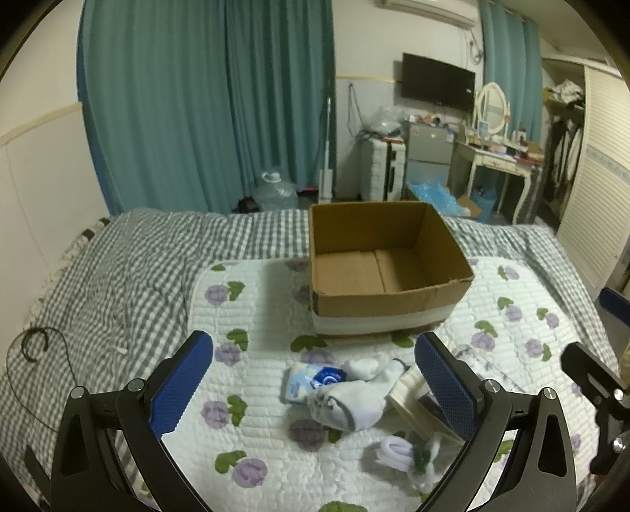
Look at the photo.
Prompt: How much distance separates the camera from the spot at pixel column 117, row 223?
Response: From where the picture was taken, the spot at pixel column 117, row 223 is about 63.4 cm away.

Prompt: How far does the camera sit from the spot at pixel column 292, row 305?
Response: The camera is separated from the spot at pixel column 292, row 305 by 39.5 cm.

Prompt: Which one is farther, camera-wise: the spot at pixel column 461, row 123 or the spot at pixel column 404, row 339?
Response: Between the spot at pixel column 461, row 123 and the spot at pixel column 404, row 339, the more distant from the lens is the spot at pixel column 461, row 123.

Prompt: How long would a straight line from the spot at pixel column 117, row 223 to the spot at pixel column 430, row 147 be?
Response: The distance from the spot at pixel column 117, row 223 to the spot at pixel column 430, row 147 is 199.8 cm.

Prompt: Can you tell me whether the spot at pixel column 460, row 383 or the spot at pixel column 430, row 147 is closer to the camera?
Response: Between the spot at pixel column 460, row 383 and the spot at pixel column 430, row 147, the one closer to the camera is the spot at pixel column 460, row 383.

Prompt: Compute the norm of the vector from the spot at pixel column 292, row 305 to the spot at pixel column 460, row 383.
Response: The actual distance between the spot at pixel column 292, row 305 and the spot at pixel column 460, row 383 is close to 33.9 cm.

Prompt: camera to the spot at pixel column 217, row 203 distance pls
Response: The photo places the spot at pixel column 217, row 203 at a depth of 173.4 cm.

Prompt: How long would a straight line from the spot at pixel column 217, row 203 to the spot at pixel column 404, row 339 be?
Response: The spot at pixel column 217, row 203 and the spot at pixel column 404, row 339 sit about 175.0 cm from each other.

